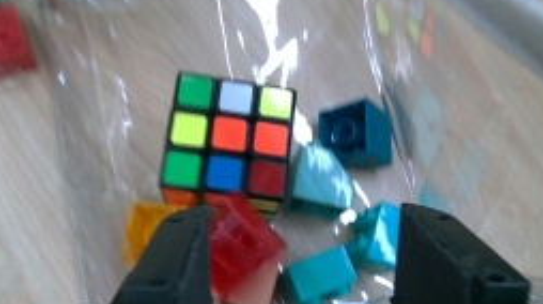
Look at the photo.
Q1. If the wrist camera were rolled a full turn about its viewing axis before the shot, which side of the red brick at (244,255) would the dark blue brick at (355,133) appear on, left or right?
1. left
2. right
A1. 2

Q2. If the dark blue brick at (355,133) should be pushed away from the red brick at (244,255), do the fingers go on its left or right side in the camera image?
1. left
2. right
A2. 1

Q3. Treated as a south-up map, would the red brick at (244,255) lie to the north of the dark blue brick at (355,133)?
1. no
2. yes
A3. 2

